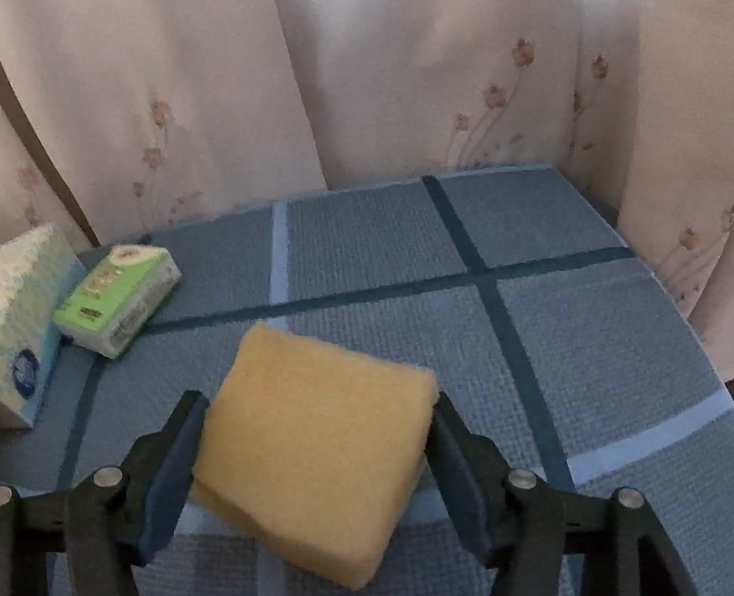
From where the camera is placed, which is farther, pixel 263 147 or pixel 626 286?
pixel 263 147

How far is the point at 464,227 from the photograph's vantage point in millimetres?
228

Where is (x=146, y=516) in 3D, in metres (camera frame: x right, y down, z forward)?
(-0.042, 0.044, 0.061)

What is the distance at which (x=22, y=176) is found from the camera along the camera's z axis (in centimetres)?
20.6

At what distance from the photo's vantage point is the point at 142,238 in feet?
0.86

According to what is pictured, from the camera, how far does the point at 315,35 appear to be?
7.67 inches

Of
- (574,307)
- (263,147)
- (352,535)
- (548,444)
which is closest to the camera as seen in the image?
(352,535)

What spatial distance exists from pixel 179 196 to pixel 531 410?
0.26m

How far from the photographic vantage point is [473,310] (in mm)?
183

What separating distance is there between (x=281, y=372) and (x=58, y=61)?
0.790 ft

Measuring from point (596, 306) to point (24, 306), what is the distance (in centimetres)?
30.3

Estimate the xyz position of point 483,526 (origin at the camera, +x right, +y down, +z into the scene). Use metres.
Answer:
(0.025, 0.045, 0.068)

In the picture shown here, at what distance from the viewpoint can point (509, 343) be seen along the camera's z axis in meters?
0.17

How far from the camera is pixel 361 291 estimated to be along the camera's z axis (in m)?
0.20

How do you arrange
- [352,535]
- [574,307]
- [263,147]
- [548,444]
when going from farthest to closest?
[263,147] → [574,307] → [548,444] → [352,535]

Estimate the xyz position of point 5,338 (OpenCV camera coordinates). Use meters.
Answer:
(-0.185, 0.022, 0.142)

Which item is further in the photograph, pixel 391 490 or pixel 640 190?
pixel 640 190

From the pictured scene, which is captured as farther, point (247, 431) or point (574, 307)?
point (574, 307)

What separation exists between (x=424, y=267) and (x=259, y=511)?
0.15m

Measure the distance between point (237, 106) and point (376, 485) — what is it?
22.1cm

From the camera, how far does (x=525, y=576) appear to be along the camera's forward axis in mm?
51

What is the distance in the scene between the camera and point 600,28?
193 mm

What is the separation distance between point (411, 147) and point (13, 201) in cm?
31.4
